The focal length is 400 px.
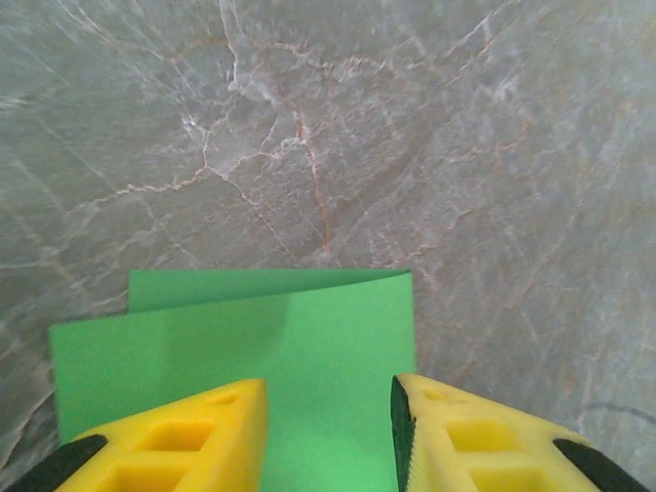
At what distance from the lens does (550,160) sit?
0.729ft

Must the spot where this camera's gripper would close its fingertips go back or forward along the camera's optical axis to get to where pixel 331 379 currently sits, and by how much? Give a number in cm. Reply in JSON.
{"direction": "forward", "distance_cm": 2.7}

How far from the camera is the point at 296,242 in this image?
0.391 feet

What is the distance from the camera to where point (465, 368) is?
6.58 inches

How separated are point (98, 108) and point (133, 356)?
0.056 metres

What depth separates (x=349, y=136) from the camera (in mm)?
133

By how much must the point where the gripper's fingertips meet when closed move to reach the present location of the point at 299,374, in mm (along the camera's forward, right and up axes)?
(20, -8, -1)

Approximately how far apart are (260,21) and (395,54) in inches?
2.21

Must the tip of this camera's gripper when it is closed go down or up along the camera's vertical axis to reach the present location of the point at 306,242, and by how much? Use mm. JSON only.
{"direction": "up", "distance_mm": 36}

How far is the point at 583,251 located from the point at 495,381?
11.9 cm

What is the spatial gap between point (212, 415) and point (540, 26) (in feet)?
0.839

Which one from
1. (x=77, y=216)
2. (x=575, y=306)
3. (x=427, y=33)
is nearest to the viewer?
(x=77, y=216)

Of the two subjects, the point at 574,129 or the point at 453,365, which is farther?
the point at 574,129

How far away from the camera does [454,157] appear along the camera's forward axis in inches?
6.60

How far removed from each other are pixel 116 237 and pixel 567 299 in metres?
0.234

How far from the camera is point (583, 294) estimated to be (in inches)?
9.53

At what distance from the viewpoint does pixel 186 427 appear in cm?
7.3

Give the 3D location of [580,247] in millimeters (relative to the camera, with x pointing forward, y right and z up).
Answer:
(242, 156, 0)

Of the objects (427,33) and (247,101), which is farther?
(427,33)

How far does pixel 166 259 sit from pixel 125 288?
0.037 ft

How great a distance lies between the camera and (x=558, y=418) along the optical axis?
216 millimetres

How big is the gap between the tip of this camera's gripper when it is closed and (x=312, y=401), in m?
0.024

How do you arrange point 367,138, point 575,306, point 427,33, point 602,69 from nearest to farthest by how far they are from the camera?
point 367,138 < point 427,33 < point 575,306 < point 602,69

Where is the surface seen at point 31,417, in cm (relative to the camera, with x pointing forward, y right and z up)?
(8.0, -5.8, -3.4)

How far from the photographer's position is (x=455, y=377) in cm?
16.3

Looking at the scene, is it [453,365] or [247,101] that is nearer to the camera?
[247,101]

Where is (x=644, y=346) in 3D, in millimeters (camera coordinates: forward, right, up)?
(306, 246, -77)
